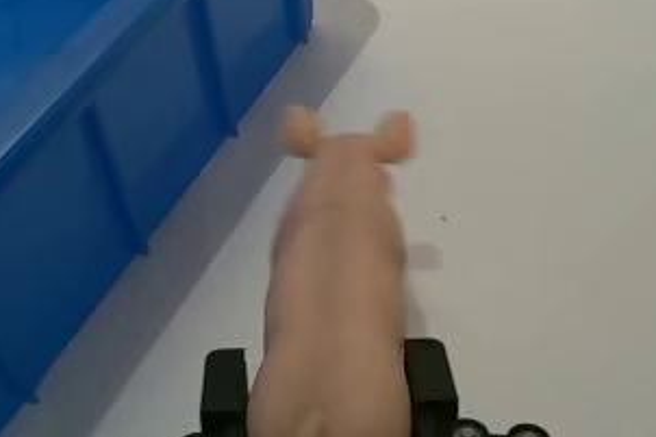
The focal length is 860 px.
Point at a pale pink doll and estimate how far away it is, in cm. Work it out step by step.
Location: (339, 290)
Opposite edges: (266, 328), (407, 328)
Apparent size = 407 - 266 = 141 px
Actual size ≈ 2.8 cm
Depth = focal length · actual size / apparent size = 860 · 2.8 / 141 = 17.1 cm
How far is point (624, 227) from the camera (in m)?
0.226
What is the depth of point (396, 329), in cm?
16.7
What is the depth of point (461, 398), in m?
0.198
